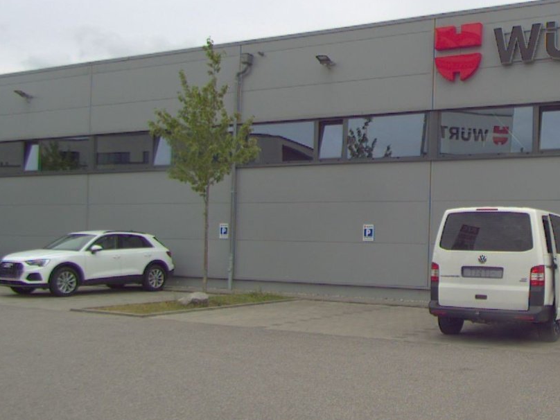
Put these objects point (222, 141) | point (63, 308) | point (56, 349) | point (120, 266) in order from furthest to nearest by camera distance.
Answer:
point (120, 266) → point (222, 141) → point (63, 308) → point (56, 349)

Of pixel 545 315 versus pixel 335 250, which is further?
pixel 335 250

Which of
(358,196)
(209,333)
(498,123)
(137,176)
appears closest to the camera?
(209,333)

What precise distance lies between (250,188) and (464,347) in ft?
37.2

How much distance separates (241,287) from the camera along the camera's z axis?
57.5 feet

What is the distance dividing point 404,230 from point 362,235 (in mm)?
1199

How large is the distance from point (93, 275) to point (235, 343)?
32.1ft

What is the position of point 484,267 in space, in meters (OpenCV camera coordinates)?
(3.01, 0.82, 9.70)

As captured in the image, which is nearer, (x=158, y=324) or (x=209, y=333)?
(x=209, y=333)

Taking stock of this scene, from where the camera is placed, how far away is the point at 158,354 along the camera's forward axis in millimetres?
8574

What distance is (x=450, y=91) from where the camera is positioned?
15.9 meters

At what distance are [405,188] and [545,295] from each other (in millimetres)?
7371

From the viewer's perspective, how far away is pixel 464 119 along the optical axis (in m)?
52.8

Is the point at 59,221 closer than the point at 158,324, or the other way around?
the point at 158,324

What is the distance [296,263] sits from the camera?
1844 cm

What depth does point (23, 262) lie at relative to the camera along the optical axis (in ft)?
56.6

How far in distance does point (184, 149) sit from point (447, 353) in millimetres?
8219

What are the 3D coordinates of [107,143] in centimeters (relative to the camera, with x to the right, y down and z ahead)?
(-1270, -474, 5584)

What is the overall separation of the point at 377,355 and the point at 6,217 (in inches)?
793

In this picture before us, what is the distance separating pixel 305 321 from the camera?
11.4 meters

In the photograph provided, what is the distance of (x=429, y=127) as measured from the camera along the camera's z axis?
16.4 m

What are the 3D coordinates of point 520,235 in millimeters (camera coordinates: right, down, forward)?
(3438, 348, 9392)

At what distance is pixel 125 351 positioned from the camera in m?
8.89
